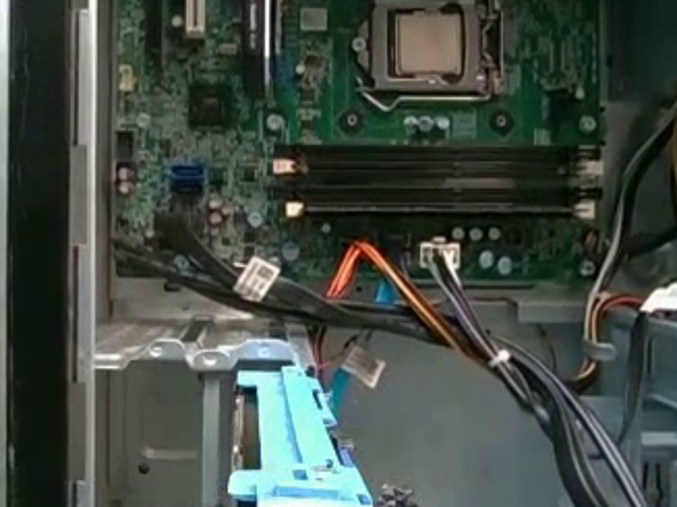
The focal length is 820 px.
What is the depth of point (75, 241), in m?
0.26
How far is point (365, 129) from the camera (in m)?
0.41
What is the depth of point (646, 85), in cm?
38.1
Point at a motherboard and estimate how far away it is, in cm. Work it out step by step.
Location: (359, 9)
Edge pixels: (114, 29), (599, 36)
Size in the image = sqrt((599 - 114)**2 + (36 - 29)**2) = 485 px
Real size ~ 24.5 cm
Distance = focal length * real size / size in the image = 820 * 24.5 / 485 = 41.4 cm
